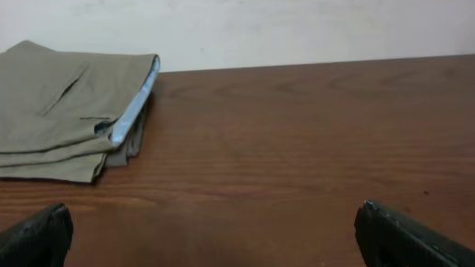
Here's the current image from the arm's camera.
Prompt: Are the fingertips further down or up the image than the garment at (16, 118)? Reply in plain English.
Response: In the image, the fingertips appear further down.

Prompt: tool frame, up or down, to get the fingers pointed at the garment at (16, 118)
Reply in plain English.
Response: It's down.

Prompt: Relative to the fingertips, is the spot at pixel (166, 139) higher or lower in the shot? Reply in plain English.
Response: In the shot, the spot at pixel (166, 139) appears higher than the fingertips.

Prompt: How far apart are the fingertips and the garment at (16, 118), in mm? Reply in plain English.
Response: I'd put it at 415mm.

